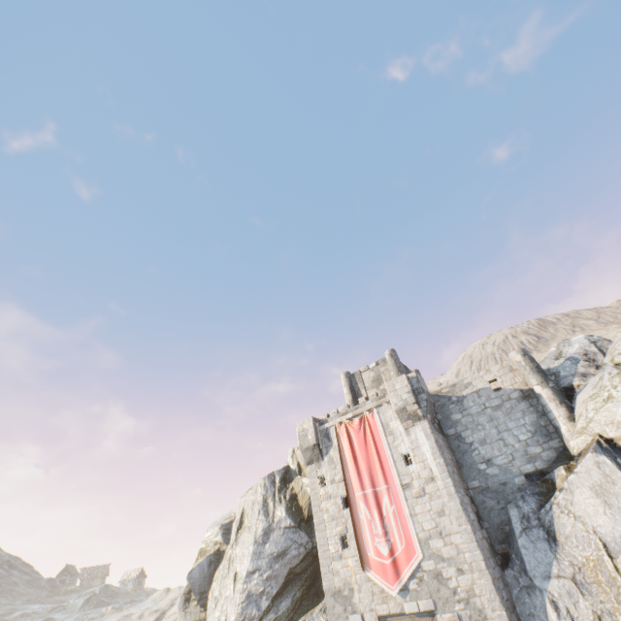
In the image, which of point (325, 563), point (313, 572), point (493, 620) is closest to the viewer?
point (493, 620)

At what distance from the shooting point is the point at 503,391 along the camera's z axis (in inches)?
752

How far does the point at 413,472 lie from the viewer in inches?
683

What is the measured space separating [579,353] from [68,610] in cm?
9607

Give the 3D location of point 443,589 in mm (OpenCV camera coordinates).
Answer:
(6187, 12936, 14398)

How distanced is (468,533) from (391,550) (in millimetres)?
4059

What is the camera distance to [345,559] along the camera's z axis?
17453 millimetres

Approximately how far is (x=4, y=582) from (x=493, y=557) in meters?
114

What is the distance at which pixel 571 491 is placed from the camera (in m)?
14.1

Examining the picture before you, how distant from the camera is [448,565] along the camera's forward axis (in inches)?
578

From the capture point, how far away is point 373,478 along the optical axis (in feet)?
60.3

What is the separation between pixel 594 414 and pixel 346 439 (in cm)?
1296

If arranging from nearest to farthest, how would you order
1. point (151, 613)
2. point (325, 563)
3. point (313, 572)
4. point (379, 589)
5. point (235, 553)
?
point (379, 589)
point (325, 563)
point (313, 572)
point (235, 553)
point (151, 613)

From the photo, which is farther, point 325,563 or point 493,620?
point 325,563

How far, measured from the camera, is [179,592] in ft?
202

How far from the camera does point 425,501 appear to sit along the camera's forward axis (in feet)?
53.8

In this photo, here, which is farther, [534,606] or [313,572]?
[313,572]

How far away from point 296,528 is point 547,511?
48.7 feet

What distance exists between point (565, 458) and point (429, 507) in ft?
24.3

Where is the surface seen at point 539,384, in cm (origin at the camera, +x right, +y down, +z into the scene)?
(1304, 424, 1772)

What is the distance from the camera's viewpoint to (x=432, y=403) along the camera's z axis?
19.4 metres

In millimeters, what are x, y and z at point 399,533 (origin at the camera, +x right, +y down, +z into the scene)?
(4673, 11722, 16344)

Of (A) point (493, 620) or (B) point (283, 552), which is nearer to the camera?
(A) point (493, 620)
